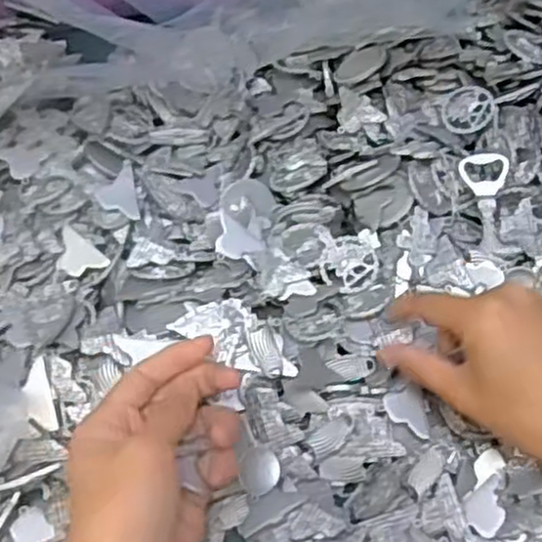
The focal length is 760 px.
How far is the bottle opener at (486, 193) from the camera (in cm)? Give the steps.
Edges: (495, 152), (483, 251)
Physical span ≈ 6.0 cm
Span in the image = √((495 − 483)² + (251 − 152)²) = 100 px
Depth = focal length × physical span / span in the image = 760 × 6.0 / 100 = 45.6 cm
